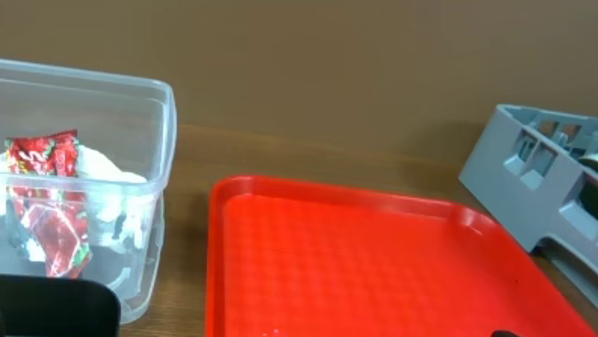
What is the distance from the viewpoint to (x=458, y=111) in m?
0.656

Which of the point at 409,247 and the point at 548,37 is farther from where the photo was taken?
the point at 548,37

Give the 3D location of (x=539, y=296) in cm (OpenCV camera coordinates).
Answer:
(20.3, 11.0, 43.4)

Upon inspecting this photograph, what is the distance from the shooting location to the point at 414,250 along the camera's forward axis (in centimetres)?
46.3

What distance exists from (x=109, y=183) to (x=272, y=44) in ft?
1.187

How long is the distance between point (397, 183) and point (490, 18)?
0.725 feet

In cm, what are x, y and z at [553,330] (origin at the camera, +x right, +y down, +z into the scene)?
(20.1, 12.9, 40.6)

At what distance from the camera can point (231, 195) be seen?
1.539 ft

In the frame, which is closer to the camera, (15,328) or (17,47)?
(15,328)

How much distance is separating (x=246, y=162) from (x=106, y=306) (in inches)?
11.73

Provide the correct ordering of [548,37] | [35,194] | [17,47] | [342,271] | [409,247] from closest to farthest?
1. [35,194]
2. [342,271]
3. [409,247]
4. [17,47]
5. [548,37]

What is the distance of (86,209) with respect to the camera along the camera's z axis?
0.887ft

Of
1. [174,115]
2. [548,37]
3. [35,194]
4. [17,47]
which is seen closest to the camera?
[35,194]

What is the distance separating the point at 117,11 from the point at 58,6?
65 millimetres

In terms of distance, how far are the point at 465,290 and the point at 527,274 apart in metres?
0.070

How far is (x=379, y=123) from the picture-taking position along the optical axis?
64.9cm

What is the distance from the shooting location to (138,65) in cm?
56.8

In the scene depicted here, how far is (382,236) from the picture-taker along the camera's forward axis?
0.472 m

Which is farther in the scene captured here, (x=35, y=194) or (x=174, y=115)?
(x=174, y=115)

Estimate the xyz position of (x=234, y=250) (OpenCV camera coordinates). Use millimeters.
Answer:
(-54, 68, 402)

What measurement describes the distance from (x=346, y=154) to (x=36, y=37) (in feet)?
1.293

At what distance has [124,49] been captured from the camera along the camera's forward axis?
0.557m

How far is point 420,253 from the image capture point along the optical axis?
463 mm
